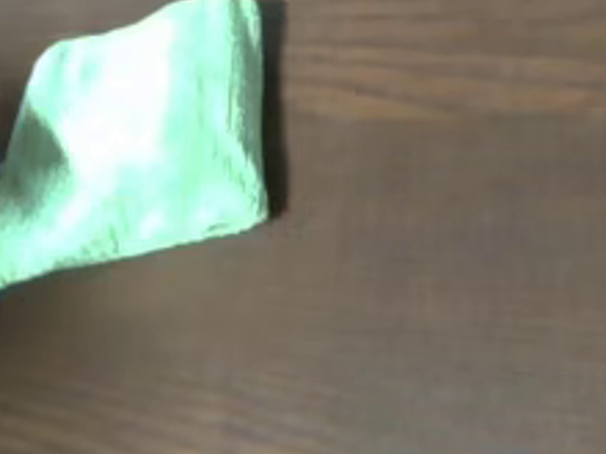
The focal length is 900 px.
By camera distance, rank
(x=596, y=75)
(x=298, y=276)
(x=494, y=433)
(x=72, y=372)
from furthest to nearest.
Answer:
(x=72, y=372)
(x=298, y=276)
(x=596, y=75)
(x=494, y=433)

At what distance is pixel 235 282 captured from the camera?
43.1 centimetres

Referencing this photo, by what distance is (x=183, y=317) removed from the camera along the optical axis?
0.437 meters

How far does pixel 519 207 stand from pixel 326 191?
95 mm

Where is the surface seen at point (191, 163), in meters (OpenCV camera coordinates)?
(-0.054, -0.031, 0.438)

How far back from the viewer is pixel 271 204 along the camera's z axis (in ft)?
1.444

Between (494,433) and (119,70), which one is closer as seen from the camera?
(494,433)

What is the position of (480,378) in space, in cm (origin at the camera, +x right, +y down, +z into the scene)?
(7.1, 6.0, 36.0)

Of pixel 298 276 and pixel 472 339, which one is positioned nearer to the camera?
pixel 472 339

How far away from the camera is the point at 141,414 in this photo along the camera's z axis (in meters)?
0.424

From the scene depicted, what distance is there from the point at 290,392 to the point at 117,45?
217 mm

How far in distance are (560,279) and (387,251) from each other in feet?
0.258

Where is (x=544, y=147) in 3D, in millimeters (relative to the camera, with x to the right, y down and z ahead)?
(106, -35, 387)

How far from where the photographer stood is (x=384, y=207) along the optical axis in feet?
1.348

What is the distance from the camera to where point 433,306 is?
0.380 metres

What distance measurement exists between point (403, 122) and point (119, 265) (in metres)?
0.164

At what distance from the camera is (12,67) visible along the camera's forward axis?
1.886 feet

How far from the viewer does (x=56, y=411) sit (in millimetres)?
447

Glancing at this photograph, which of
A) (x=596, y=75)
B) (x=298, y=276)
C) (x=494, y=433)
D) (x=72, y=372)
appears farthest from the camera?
(x=72, y=372)

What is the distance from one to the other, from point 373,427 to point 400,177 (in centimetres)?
11.5

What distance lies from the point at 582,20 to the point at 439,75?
72mm

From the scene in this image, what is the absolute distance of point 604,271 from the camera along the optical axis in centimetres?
35.3
